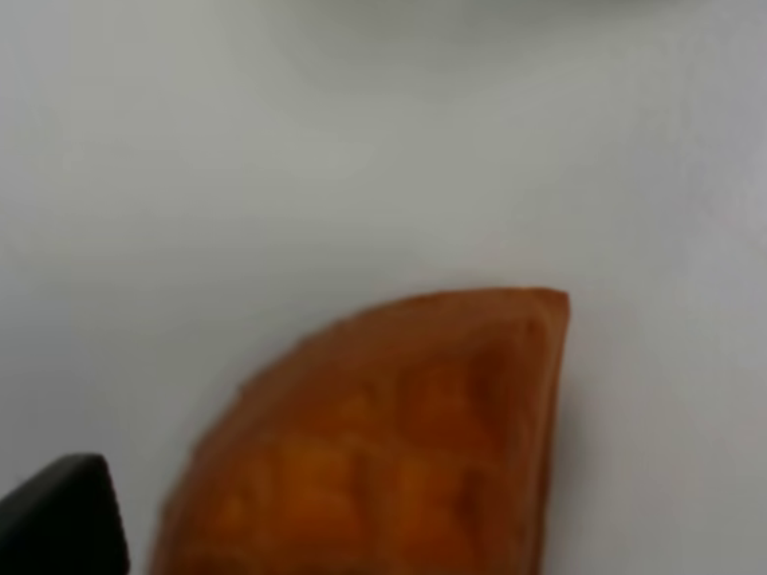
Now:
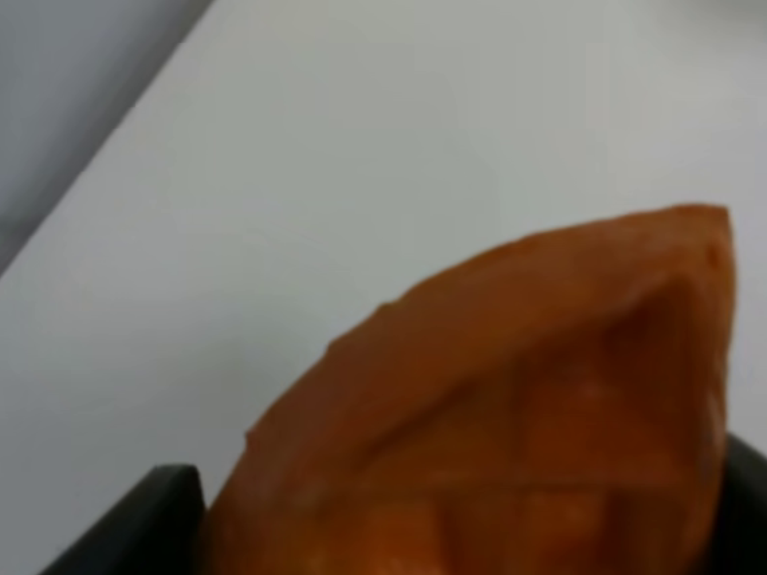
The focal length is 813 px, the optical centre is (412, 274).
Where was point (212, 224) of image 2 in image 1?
out of view
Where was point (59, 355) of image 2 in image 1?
out of view
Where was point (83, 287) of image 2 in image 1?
out of view
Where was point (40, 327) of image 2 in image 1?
out of view
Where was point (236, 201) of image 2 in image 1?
out of view
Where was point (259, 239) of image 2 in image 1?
out of view
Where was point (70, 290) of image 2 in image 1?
out of view
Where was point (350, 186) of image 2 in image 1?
out of view
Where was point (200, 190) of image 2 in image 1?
out of view
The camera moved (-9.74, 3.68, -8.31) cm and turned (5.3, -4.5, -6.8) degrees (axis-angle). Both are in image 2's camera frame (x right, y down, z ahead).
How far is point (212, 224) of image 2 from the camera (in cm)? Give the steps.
In image 1: out of view, so can't triangulate
Estimated depth ~ 27.0 cm
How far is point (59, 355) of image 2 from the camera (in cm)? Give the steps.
In image 1: out of view, so can't triangulate
Estimated depth ~ 28.1 cm
